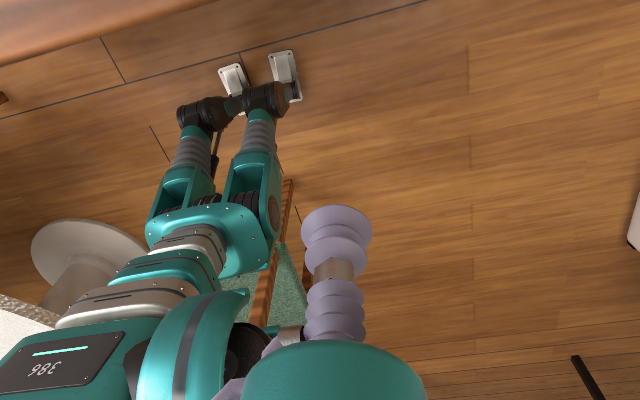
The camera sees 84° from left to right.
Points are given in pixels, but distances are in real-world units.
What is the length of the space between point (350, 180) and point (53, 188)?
1.42 m

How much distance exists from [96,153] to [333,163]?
3.483 ft

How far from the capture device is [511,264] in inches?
74.47

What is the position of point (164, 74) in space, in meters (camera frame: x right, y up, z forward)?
(-0.605, 0.488, 1.384)

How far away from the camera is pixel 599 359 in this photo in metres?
2.35

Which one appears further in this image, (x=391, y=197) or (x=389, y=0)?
(x=391, y=197)

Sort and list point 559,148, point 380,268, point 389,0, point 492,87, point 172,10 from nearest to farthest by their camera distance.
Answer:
point 172,10 < point 389,0 < point 492,87 < point 559,148 < point 380,268

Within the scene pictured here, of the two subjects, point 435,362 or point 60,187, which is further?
point 435,362

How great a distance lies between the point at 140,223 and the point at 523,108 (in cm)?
183.5

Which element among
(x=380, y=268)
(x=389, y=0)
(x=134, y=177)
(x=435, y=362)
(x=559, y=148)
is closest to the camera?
(x=389, y=0)

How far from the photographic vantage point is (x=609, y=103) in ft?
4.56

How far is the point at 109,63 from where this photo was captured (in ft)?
4.48

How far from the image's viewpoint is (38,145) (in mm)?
1580

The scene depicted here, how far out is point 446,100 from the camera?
1404 millimetres

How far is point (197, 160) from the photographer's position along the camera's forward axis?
878mm

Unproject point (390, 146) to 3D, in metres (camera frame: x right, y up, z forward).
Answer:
(0.302, 0.229, 1.525)

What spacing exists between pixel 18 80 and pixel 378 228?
1657 mm

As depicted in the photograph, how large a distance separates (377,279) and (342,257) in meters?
1.96

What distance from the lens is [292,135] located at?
4.959ft

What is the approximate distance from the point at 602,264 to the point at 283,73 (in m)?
1.89

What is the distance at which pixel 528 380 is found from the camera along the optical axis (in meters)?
2.52

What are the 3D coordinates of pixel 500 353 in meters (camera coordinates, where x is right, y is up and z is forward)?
(1.191, -1.012, 2.347)
